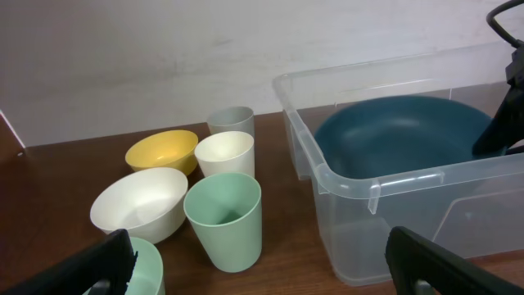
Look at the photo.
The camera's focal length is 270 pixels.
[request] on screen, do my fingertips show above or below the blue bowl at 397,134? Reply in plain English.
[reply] The fingertips appear below the blue bowl at 397,134 in the image.
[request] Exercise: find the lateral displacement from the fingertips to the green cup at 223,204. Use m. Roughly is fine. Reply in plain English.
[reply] Around 0.04 metres to the left.
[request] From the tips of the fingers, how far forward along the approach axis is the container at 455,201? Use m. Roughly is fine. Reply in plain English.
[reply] Roughly 0.08 metres.
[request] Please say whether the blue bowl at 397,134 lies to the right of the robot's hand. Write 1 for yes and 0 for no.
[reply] 1
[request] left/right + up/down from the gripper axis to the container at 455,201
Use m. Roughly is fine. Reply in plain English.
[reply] You'd move 0.14 metres to the right and 0.05 metres down.
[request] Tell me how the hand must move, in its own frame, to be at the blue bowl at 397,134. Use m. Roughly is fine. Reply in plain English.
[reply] The TCP reaches the blue bowl at 397,134 after a tool-frame translation of 0.19 metres to the right, 0.08 metres down and 0.28 metres forward.
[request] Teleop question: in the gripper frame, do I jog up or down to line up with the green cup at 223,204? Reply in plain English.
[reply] Move down.
